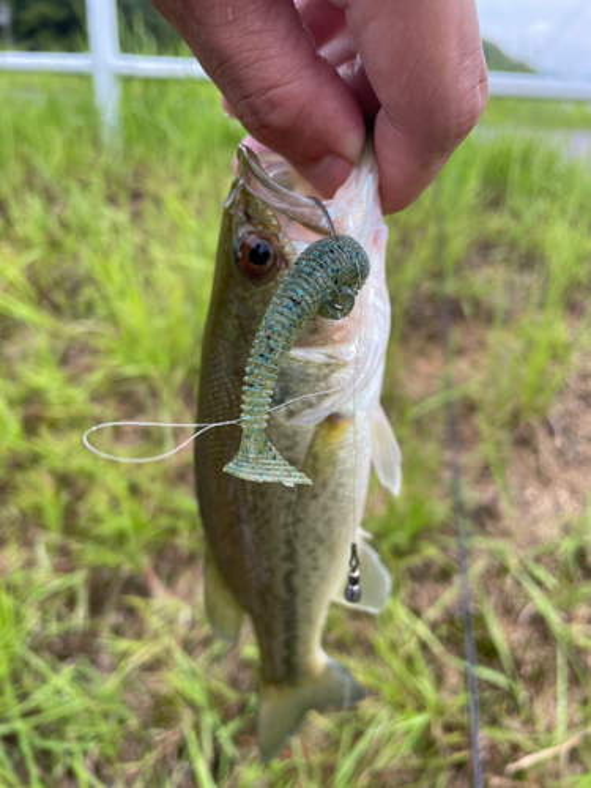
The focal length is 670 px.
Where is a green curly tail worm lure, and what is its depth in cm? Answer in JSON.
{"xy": [278, 336], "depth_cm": 14.4}
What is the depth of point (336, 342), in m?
0.194
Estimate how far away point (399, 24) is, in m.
0.155
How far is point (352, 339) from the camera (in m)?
0.194
